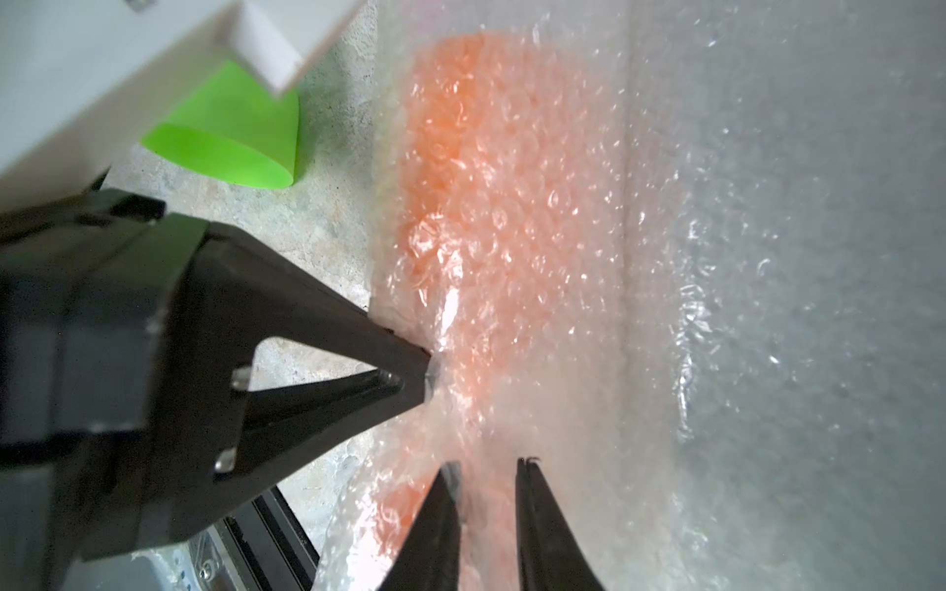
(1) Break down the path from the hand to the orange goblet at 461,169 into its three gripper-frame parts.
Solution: Left 0.7 cm / up 7.3 cm / forward 5.3 cm.
